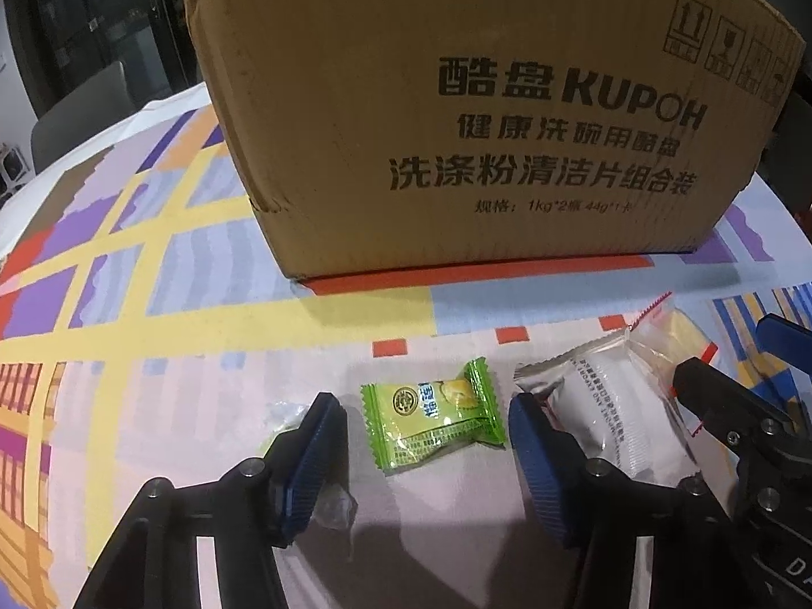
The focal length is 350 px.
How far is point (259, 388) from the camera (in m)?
0.129
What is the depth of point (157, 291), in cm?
15.7
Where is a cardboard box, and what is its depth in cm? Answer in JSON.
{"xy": [433, 93], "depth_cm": 8.5}
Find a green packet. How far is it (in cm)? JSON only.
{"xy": [410, 420], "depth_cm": 11.3}
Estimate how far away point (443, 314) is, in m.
0.147
